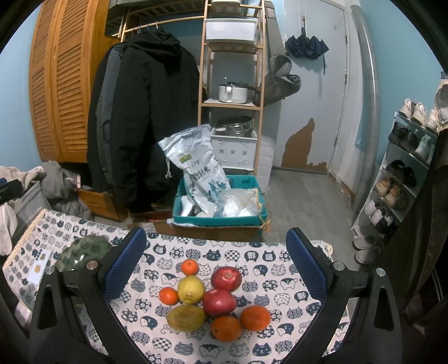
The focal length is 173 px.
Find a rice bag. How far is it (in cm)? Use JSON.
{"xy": [195, 168], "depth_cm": 66.5}
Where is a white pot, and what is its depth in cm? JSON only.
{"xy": [232, 93], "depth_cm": 73.6}
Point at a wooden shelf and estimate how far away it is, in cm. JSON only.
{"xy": [232, 47], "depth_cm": 70.4}
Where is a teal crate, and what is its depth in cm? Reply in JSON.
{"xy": [219, 203], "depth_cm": 66.8}
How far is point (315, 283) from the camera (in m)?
0.065
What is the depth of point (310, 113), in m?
1.400
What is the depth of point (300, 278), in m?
0.374
